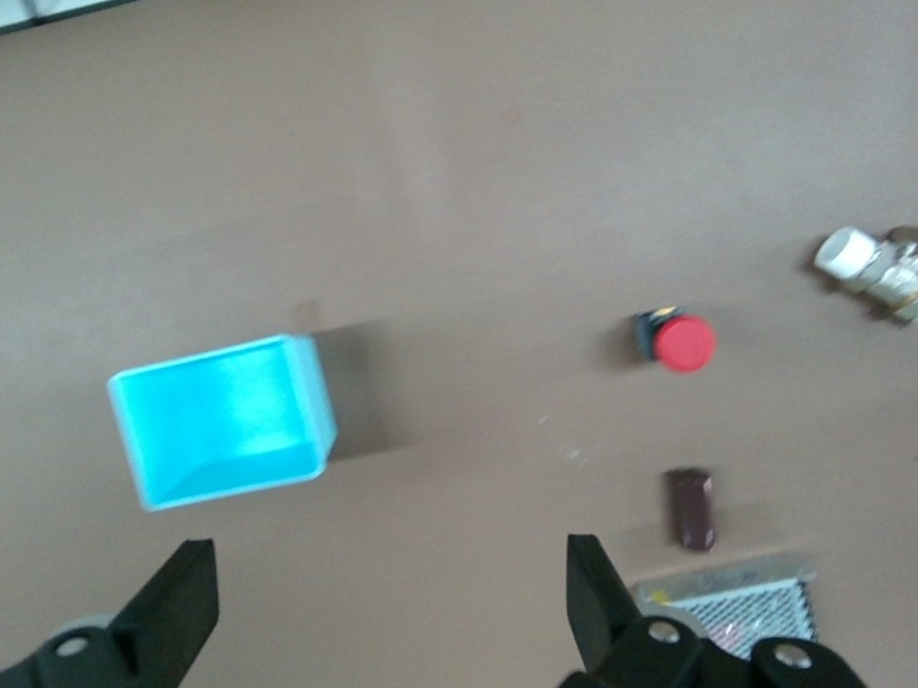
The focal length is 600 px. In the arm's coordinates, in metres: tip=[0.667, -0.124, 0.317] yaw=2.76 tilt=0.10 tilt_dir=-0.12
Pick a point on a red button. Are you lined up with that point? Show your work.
Red button: at (684, 344)
Going straight down, the gripper lands at: (458, 356)
Gap right in the image ≈ 0.159 m
Gap up in the image ≈ 0.021 m
Image right, in the arm's axes = (cos(yaw), sin(yaw)) = (cos(2.76), sin(2.76)) = (-0.928, 0.372)
Image up, in the arm's axes = (-sin(yaw), cos(yaw)) = (-0.372, -0.928)
Move = gap right × image right + gap up × image up = 0.159 × (-0.928, 0.372) + 0.021 × (-0.372, -0.928) = (-0.155, 0.040) m
Target = tip + move = (0.667, -0.124) + (-0.155, 0.040) = (0.512, -0.084) m
Distance to move = √((-0.155)² + 0.040²) = 0.160 m
Lined up (within 0.02 m)? 0.160 ≥ 0.02, so no
